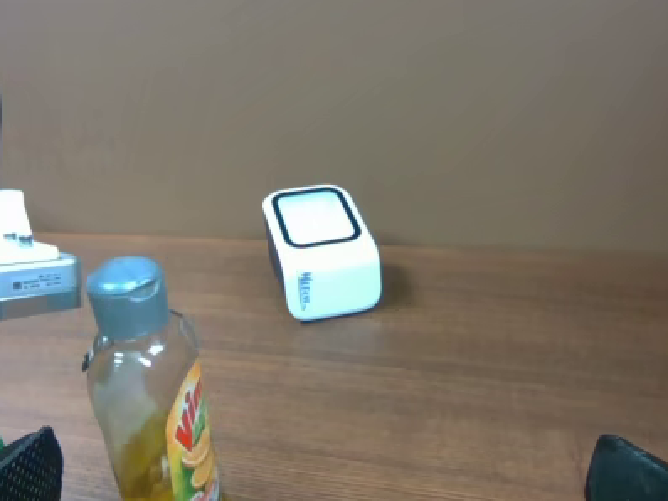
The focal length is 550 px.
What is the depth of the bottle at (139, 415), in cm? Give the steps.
True span: about 4.4 cm
Endpoints: (100, 423), (204, 403)
Span in the image = sqrt((204 - 100)^2 + (423 - 403)^2) = 106 px
Depth = focal length * true span / span in the image = 550 * 4.4 / 106 = 22.8 cm
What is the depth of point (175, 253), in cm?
64.4
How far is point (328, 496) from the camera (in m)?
0.318
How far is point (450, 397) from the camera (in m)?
0.392
